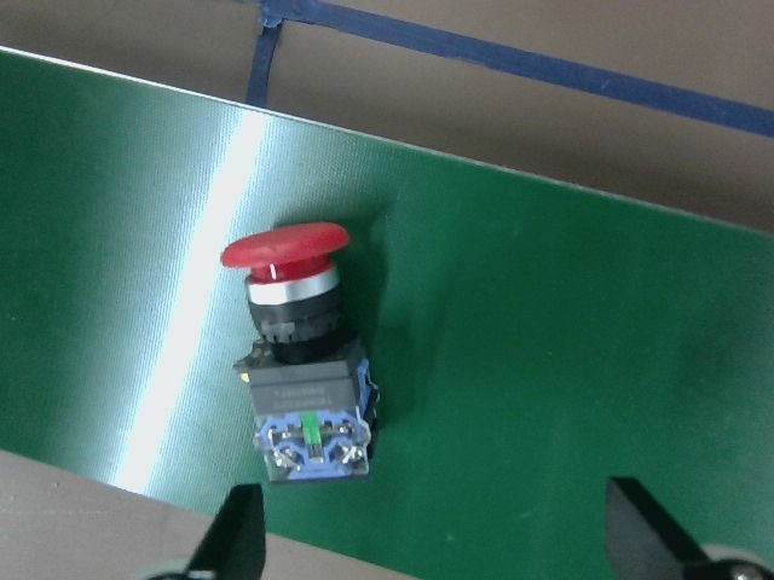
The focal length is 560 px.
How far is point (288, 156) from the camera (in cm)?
18.0
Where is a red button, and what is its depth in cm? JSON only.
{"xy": [292, 253], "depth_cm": 15.8}
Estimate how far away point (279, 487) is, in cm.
20.3
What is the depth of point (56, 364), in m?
0.206
